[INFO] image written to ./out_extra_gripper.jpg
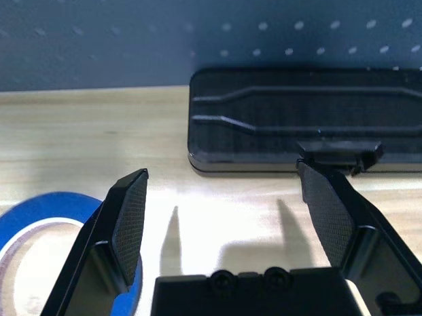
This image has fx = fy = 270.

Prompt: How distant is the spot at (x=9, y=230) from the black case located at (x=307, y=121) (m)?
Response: 0.246

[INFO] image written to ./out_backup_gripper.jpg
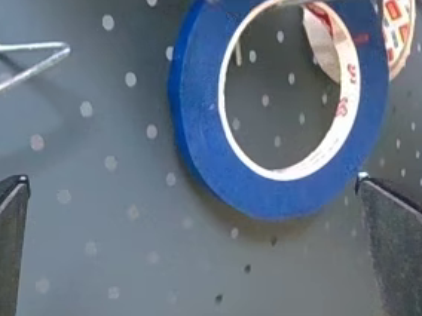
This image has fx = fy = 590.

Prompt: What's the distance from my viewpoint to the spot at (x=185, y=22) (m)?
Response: 0.261

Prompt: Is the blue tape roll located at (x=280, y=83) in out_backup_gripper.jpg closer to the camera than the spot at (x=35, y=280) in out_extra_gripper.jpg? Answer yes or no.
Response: No.

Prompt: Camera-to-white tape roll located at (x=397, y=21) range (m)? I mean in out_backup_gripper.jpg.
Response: 0.385

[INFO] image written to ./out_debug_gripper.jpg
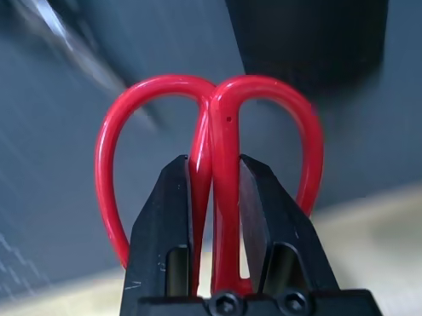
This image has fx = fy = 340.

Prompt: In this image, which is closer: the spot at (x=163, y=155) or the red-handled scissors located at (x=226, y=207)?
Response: red-handled scissors located at (x=226, y=207)

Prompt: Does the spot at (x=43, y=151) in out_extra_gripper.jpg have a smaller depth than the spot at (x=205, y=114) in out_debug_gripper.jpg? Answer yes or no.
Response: No.

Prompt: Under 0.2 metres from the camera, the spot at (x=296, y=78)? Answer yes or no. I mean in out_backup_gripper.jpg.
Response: No.

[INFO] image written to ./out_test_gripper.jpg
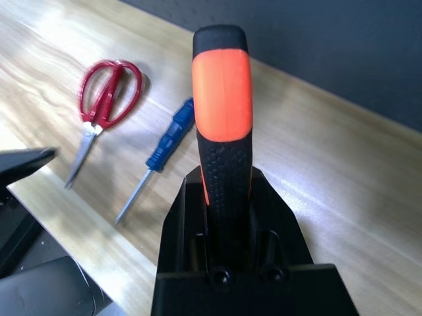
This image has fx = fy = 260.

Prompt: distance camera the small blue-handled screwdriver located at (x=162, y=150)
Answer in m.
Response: 0.284

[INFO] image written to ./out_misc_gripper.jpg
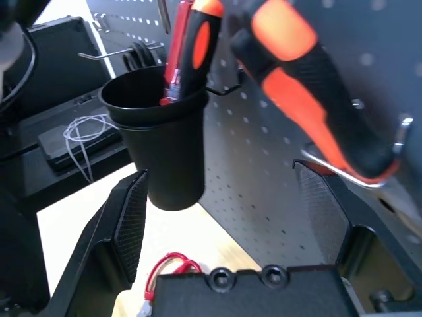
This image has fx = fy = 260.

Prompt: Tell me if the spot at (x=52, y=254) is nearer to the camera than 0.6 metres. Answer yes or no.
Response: Yes.

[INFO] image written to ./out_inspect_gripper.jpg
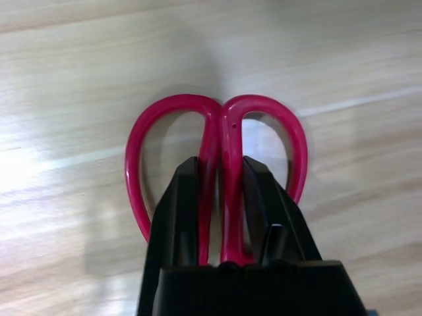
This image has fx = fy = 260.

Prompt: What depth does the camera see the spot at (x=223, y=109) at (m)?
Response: 0.124

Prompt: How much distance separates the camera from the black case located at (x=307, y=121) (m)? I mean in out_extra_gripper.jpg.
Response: 0.203

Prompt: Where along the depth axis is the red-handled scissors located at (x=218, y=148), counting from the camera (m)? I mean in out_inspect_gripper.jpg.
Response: 0.124

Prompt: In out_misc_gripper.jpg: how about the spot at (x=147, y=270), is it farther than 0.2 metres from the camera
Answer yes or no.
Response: Yes.

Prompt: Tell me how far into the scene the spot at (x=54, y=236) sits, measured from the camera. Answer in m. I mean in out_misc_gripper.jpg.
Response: 0.511

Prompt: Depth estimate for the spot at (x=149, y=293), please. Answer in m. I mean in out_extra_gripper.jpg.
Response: 0.189

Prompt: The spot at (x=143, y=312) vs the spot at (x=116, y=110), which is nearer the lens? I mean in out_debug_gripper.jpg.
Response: spot at (x=143, y=312)

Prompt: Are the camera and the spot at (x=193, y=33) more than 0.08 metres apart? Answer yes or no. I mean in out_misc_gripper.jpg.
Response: Yes.

